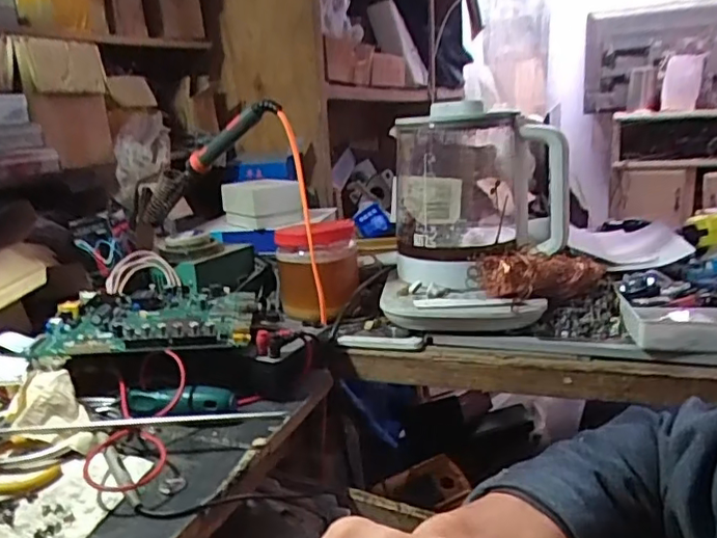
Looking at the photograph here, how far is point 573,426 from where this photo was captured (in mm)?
925

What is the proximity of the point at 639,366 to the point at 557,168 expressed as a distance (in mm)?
227

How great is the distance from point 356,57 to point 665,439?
1047 mm

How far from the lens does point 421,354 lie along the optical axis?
0.616m

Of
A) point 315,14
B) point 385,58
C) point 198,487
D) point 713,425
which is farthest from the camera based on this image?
point 385,58

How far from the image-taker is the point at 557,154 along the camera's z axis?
67.2cm

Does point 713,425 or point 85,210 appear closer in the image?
point 713,425

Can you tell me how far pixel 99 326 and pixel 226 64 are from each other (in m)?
0.703

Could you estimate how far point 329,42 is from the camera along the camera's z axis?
1.150m

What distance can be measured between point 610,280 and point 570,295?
0.197 ft

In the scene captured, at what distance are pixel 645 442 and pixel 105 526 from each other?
0.346 meters

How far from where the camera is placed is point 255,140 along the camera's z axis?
3.916 ft

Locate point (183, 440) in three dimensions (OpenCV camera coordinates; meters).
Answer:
(-0.143, 0.140, 0.494)

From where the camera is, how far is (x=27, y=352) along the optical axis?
20.34 inches

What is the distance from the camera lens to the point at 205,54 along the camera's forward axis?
106.5 cm

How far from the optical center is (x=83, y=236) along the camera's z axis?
0.697 metres

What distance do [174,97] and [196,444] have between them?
0.737 metres

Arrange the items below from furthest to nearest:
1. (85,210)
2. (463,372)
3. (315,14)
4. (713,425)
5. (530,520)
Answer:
(315,14) > (85,210) > (463,372) > (713,425) > (530,520)

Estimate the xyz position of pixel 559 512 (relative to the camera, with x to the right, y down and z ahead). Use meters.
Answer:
(0.101, 0.122, 0.316)

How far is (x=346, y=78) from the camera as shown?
4.123ft

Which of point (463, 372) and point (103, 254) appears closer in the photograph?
point (463, 372)

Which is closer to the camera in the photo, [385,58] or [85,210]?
[85,210]

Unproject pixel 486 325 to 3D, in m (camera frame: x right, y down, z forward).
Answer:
(0.123, 0.055, 0.606)
